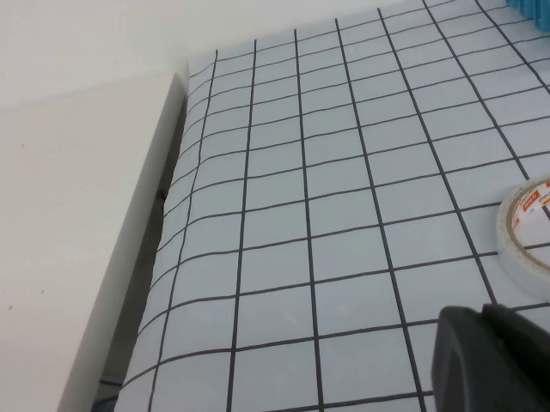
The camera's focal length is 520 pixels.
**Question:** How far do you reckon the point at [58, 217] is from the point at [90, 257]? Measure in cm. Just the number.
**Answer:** 7.5

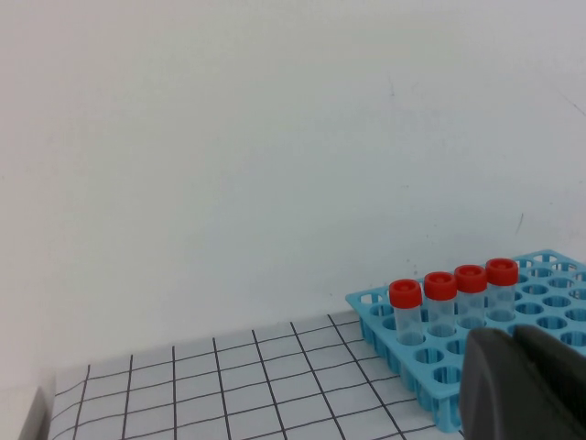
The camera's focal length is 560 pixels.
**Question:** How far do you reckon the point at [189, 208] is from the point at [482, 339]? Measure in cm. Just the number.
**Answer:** 52.4

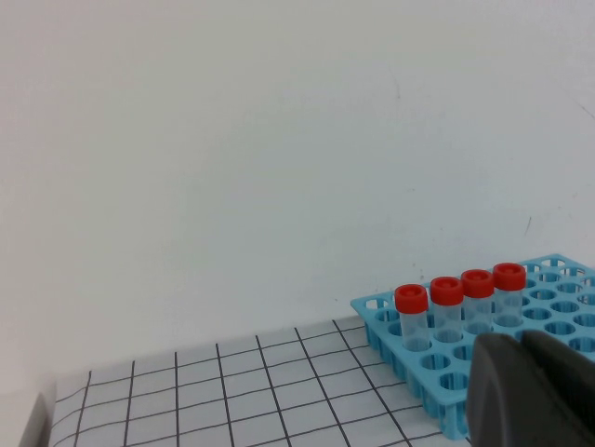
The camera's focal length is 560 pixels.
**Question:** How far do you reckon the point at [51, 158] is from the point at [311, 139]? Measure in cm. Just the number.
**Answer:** 26.5

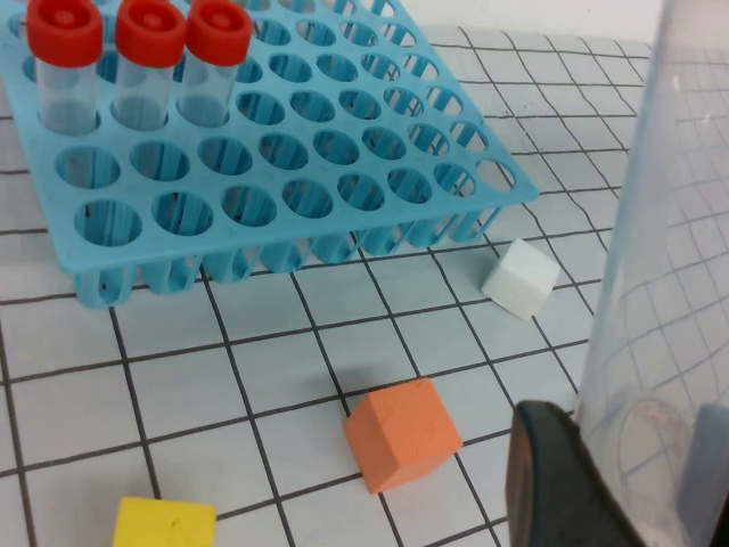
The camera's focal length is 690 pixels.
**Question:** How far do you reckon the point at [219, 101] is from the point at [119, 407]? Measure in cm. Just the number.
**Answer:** 15.7

